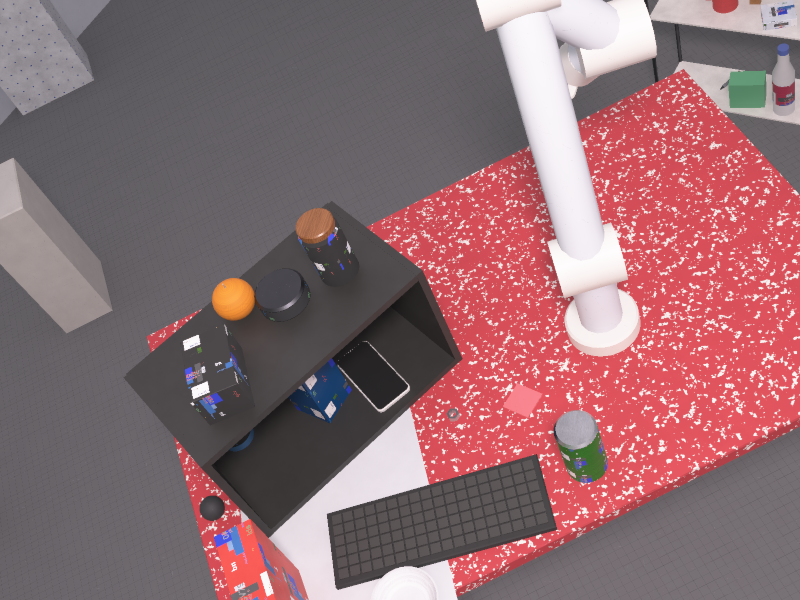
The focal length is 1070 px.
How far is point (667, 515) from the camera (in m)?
2.471
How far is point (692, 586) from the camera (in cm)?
236.1
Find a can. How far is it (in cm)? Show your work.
Pixel: (581, 446)
Edge pixels: (561, 453), (601, 439)
Size in pixels = √((601 − 561)² + (453 − 439)²) = 42 px
Actual size ≈ 6.4 cm
Distance from the camera = focal length × actual size / size in pixels = 1070 × 6.4 / 42 = 163.0 cm
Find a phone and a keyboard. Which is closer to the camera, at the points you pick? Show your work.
Phone: at (373, 376), depth ≈ 188.3 cm
Keyboard: at (440, 521), depth ≈ 169.0 cm
Compare the depths: 169.0 < 188.3
Closer to the camera: keyboard
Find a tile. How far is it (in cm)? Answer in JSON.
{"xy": [522, 400], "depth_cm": 179.0}
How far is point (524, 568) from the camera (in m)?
2.496
